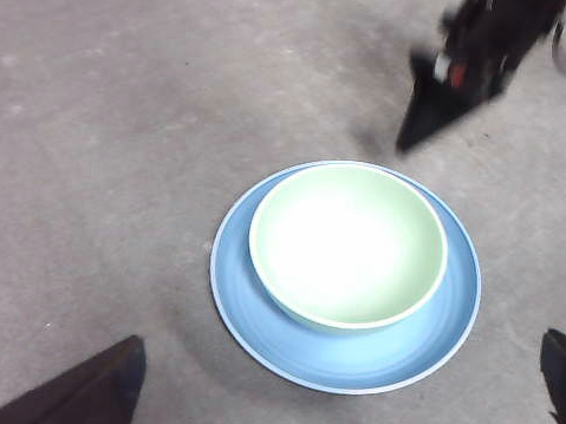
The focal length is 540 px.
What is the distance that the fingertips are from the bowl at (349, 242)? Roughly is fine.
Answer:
about 312 mm
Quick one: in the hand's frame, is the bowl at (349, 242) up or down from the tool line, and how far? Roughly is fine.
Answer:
99 mm down
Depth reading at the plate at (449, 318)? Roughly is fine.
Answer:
about 399 mm
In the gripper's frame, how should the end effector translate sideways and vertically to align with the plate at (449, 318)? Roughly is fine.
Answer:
76 mm right, 138 mm down
